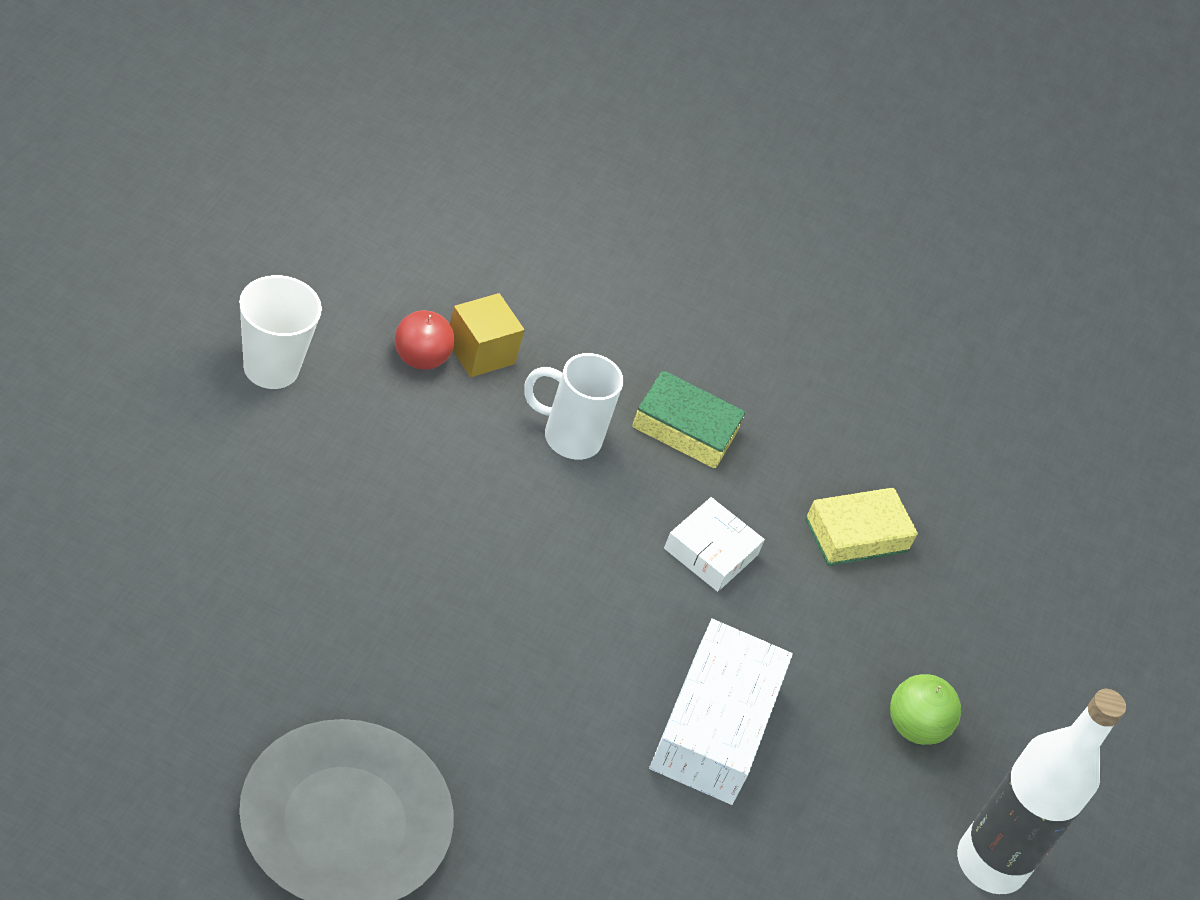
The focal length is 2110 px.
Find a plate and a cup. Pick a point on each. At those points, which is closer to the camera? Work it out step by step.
Plate: at (346, 812), depth ≈ 201.1 cm
Cup: at (277, 329), depth ≈ 234.0 cm
Depths: 201.1 < 234.0
Closer: plate
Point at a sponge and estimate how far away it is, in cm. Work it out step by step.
Location: (688, 419)
Edge pixels: (645, 397), (731, 440)
Span in the image = √((731 - 645)² + (440 - 397)²) = 96 px
Actual span ≈ 10.9 cm
Depth = focal length · actual span / span in the image = 2110 · 10.9 / 96 = 239.6 cm
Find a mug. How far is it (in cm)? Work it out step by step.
Location: (578, 404)
Edge pixels: (566, 364), (596, 453)
Span in the image = √((596 - 566)² + (453 - 364)²) = 94 px
Actual span ≈ 10.7 cm
Depth = focal length · actual span / span in the image = 2110 · 10.7 / 94 = 240.2 cm
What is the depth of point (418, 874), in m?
1.97
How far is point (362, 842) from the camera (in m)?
2.00
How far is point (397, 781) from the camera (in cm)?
204.1
